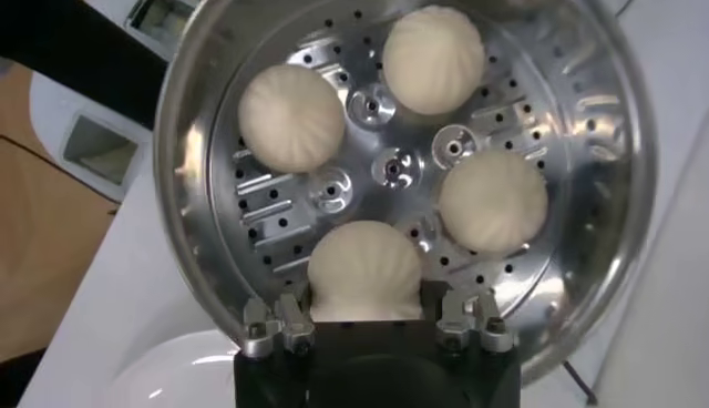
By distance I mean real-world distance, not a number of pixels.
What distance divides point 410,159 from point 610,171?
0.443 feet

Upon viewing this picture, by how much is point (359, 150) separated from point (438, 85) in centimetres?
7.4

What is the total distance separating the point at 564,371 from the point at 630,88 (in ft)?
1.154

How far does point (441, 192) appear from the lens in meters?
0.272

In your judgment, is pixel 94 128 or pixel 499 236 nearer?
pixel 499 236

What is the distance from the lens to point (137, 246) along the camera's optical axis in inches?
16.48

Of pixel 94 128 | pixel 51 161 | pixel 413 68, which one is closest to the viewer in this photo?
pixel 413 68

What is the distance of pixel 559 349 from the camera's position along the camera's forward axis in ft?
0.686

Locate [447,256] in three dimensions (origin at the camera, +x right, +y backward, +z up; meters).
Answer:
(0.070, -0.283, -0.036)

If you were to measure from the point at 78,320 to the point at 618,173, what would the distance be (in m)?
0.541

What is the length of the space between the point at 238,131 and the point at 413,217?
149mm

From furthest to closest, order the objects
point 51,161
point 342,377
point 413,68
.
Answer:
point 51,161, point 413,68, point 342,377

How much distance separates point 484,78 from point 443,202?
0.351 ft

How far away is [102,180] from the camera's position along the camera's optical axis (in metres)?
0.944

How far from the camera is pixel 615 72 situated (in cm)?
22.6

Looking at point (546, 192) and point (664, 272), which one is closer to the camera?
point (546, 192)

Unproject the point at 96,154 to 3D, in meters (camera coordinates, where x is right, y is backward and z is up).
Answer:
(-0.721, -1.001, 0.154)

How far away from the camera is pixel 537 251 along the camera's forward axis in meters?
0.271

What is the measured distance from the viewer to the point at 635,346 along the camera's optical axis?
43.6 centimetres

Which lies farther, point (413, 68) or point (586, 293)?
point (413, 68)

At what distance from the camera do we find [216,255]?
0.833 ft

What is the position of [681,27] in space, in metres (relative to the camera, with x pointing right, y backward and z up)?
(0.412, -0.459, 0.232)

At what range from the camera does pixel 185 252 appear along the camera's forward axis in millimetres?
210
